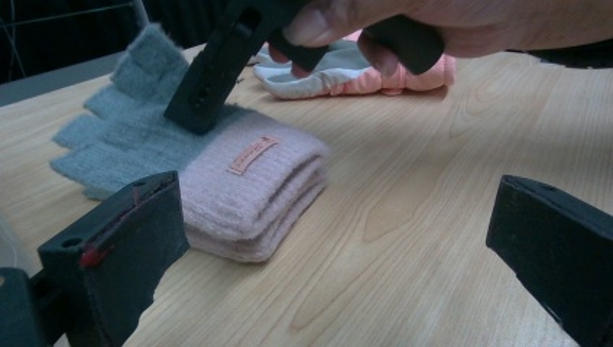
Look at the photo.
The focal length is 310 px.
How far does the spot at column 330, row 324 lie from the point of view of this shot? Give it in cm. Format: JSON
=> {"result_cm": 13.3}
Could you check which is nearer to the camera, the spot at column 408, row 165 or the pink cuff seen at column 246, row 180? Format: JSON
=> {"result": "pink cuff seen at column 246, row 180"}
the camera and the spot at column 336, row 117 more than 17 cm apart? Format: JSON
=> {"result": true}
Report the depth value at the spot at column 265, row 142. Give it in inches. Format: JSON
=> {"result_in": 6.7}
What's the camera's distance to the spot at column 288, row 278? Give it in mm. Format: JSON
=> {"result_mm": 153}
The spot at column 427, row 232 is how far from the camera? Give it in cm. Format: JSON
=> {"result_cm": 16.9}
